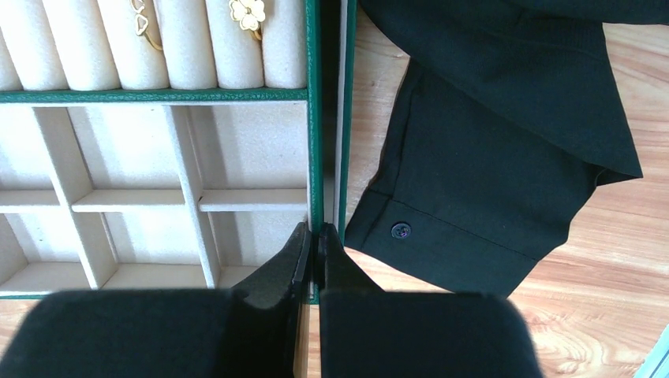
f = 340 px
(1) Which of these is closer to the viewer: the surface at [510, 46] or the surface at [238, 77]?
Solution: The surface at [238, 77].
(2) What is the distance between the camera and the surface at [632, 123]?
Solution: About 18.8cm.
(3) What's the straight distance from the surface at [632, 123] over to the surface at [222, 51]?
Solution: About 21.8cm.
